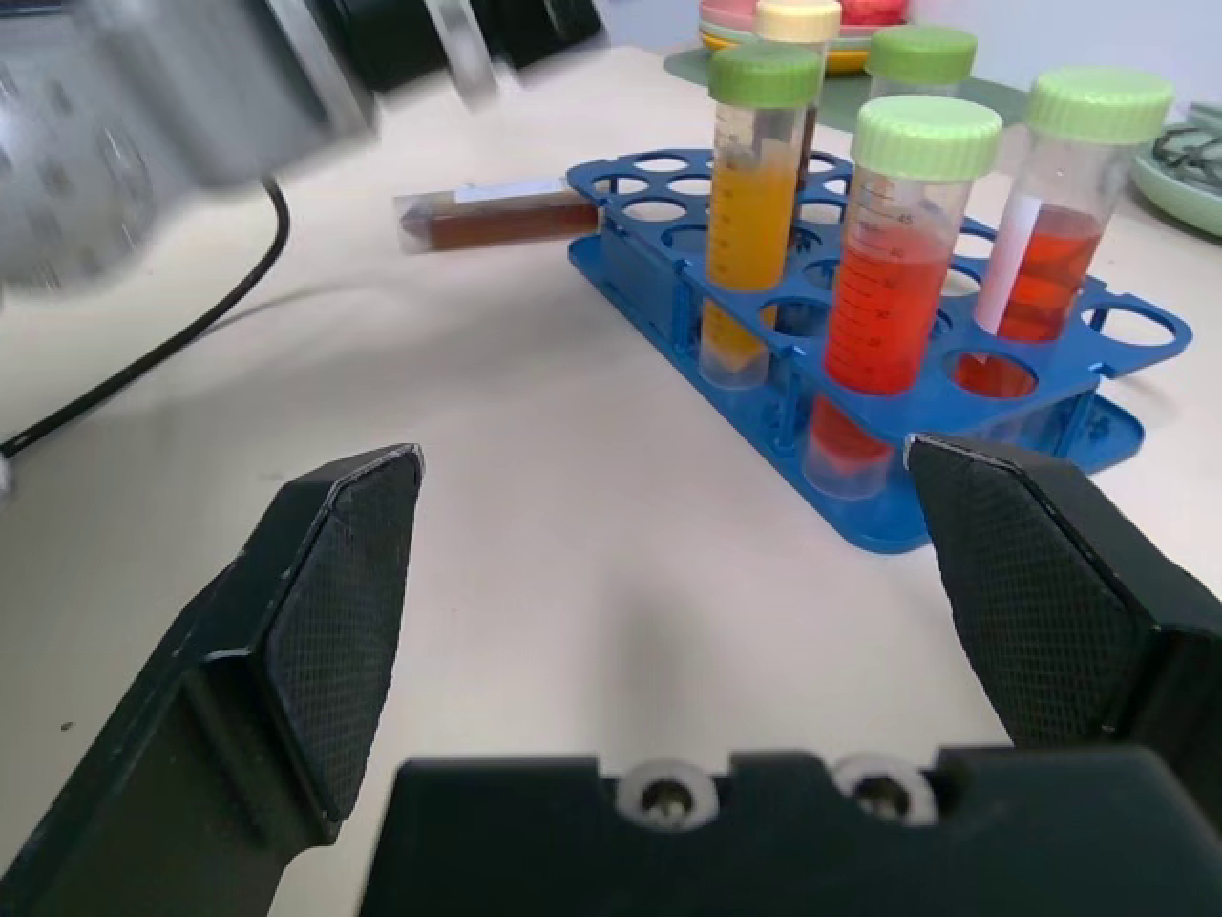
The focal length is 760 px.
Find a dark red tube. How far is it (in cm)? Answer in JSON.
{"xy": [505, 213], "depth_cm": 38.7}
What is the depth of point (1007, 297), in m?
0.234
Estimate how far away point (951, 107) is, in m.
0.184
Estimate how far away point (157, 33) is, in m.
0.170
